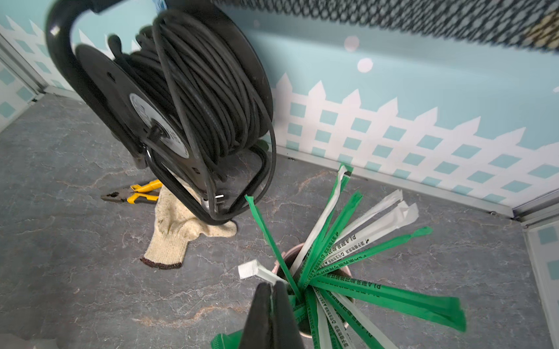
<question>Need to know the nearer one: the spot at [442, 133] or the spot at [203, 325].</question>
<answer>the spot at [203, 325]</answer>
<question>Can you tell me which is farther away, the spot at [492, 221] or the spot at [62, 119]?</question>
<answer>the spot at [62, 119]</answer>
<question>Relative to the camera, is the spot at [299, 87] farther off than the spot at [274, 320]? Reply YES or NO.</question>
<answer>YES</answer>
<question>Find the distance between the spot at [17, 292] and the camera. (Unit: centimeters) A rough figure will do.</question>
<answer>approx. 34 centimetres</answer>
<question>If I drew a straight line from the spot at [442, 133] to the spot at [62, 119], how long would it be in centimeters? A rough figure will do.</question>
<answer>approx. 82 centimetres</answer>
